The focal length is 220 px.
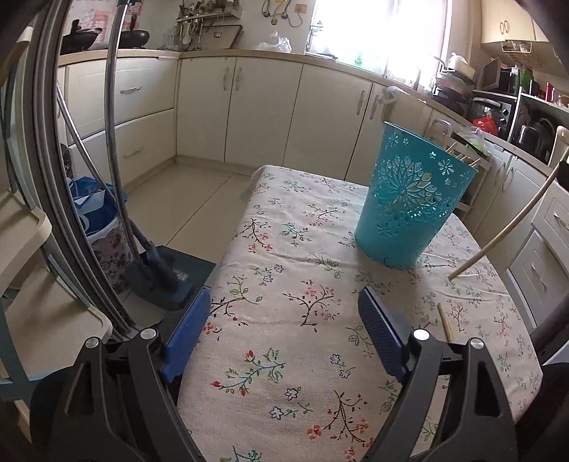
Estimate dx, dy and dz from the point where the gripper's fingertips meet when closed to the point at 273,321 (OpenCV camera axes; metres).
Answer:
(-0.008, 0.040, 0.040)

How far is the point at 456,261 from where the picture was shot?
296mm

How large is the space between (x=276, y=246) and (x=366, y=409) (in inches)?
7.52

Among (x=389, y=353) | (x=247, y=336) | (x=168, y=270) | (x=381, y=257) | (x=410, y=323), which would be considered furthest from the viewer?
(x=168, y=270)

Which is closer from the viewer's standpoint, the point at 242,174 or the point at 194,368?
the point at 194,368

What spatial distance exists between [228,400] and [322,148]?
1.225 metres

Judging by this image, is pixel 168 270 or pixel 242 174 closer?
pixel 168 270

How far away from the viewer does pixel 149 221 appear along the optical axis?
0.881 meters

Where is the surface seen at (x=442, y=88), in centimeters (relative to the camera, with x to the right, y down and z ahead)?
(114.7, -102.8, 100.2)

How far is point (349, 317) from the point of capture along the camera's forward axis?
7.39 inches

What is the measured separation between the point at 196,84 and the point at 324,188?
1179mm

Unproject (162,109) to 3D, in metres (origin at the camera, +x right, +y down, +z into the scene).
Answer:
(-0.720, -0.728, 1.017)

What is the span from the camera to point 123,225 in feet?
1.266

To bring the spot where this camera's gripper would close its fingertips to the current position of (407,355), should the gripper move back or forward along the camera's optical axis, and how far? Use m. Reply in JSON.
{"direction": "back", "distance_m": 0.069}

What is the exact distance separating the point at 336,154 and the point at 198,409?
4.102 ft

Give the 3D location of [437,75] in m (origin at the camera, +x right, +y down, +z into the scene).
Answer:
(1.087, -1.094, 0.940)

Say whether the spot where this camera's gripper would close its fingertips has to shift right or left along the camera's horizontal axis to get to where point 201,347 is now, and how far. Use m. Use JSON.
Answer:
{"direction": "left", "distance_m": 0.061}

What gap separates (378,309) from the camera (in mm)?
92

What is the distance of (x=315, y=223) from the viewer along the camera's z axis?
0.986 feet

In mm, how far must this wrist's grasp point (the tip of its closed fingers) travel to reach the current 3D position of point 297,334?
62

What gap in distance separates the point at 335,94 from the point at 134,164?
1140mm

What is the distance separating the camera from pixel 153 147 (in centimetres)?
106.2

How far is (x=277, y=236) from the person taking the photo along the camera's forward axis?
261 millimetres

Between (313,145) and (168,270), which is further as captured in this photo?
(313,145)

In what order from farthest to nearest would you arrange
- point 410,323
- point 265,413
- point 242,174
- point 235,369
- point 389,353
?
point 242,174 → point 410,323 → point 235,369 → point 265,413 → point 389,353

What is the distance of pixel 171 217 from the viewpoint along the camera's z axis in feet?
3.059

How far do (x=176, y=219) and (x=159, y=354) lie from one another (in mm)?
977
